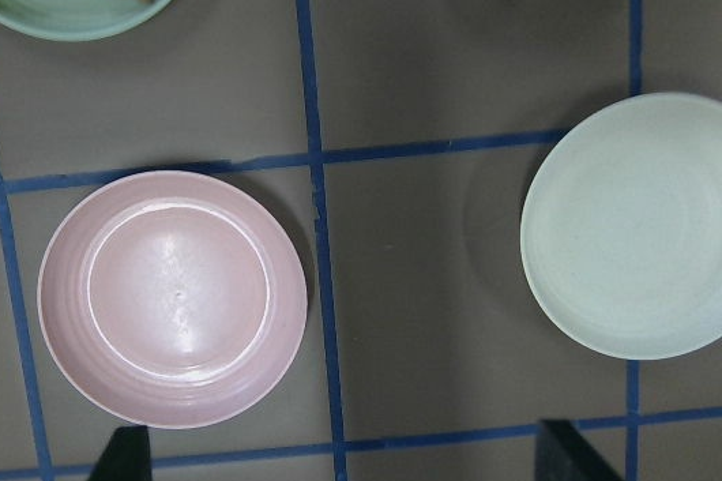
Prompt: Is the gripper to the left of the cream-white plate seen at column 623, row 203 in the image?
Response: Yes.

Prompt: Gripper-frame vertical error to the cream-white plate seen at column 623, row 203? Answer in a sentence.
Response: Move 2.7 centimetres up.

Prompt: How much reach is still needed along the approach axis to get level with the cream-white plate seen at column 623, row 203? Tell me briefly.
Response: 32.7 centimetres from the fingertips.

